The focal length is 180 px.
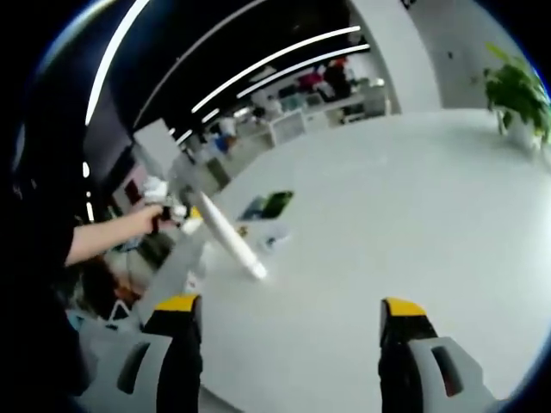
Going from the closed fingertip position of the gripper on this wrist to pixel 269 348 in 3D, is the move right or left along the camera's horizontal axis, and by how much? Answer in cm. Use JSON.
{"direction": "left", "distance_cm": 3.4}

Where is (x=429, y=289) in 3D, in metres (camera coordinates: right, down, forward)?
(0.178, 0.092, 0.163)

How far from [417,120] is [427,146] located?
330mm

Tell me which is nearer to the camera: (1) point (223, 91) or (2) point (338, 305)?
(2) point (338, 305)

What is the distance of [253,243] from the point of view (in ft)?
1.332

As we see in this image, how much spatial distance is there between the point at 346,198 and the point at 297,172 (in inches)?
11.07

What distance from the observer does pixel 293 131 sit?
181.0 cm

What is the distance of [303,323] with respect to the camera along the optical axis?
215mm

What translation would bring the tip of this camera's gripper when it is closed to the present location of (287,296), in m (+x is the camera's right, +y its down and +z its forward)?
(-0.010, 0.067, 0.134)

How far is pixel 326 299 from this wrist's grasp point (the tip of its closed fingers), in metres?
0.125

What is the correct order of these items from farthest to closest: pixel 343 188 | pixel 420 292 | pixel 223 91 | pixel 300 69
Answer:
1. pixel 223 91
2. pixel 300 69
3. pixel 343 188
4. pixel 420 292

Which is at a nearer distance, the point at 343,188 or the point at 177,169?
the point at 343,188

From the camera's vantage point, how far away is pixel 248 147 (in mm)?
2669

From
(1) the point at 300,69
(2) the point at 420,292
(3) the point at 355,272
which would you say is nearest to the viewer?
(2) the point at 420,292

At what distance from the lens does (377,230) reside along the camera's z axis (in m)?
0.281

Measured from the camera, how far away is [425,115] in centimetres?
60.0

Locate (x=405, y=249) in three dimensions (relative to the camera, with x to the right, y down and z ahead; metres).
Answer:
(0.177, 0.049, 0.226)

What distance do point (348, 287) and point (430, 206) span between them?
21.1 centimetres

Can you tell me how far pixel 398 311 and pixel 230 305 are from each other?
0.949ft

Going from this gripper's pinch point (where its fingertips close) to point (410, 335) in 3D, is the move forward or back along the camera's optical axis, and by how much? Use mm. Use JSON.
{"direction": "back", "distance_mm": 77}

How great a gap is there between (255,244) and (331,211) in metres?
0.183

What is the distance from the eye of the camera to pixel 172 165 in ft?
11.419

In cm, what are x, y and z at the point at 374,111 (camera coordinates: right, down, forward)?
(98.9, -118.6, 164.8)

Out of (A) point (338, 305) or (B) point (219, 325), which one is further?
(B) point (219, 325)

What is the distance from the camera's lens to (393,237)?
0.831 feet

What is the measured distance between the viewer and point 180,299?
0.295 feet
